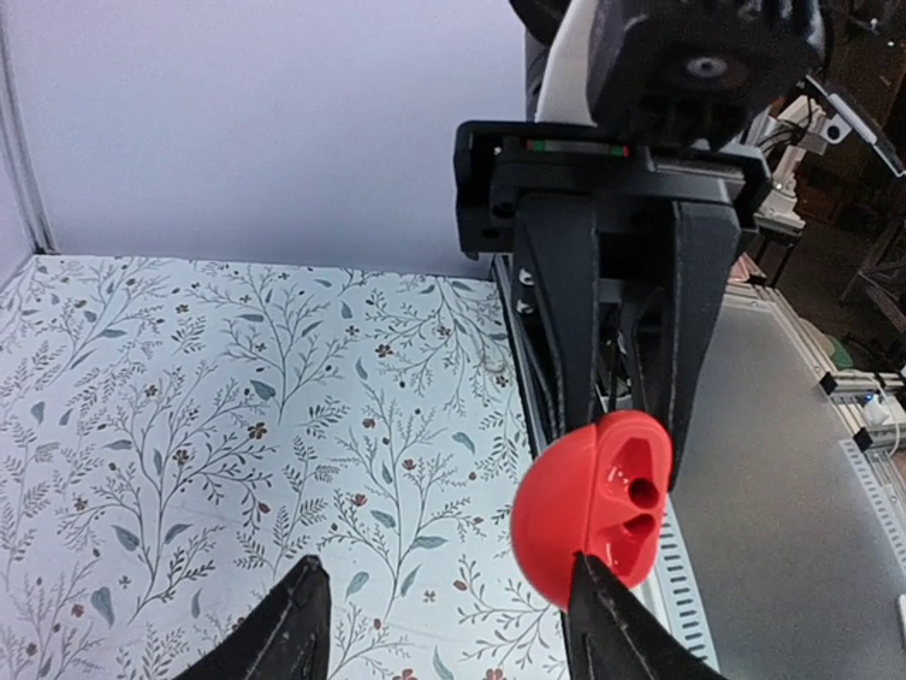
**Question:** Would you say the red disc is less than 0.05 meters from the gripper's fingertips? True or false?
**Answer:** true

